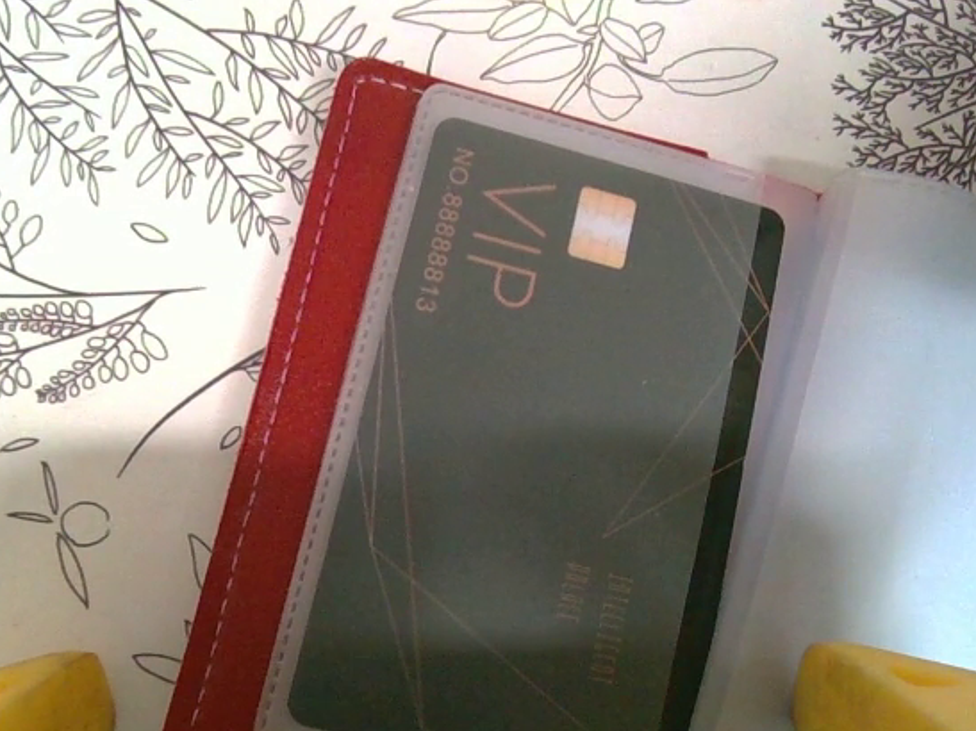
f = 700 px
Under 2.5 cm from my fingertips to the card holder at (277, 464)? no
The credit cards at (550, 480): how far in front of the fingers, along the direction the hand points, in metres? 0.013 m
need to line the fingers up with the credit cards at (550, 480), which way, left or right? right
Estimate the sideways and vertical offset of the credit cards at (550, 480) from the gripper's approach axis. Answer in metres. right: 0.013 m and up: 0.024 m
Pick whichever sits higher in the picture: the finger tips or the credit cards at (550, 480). the credit cards at (550, 480)
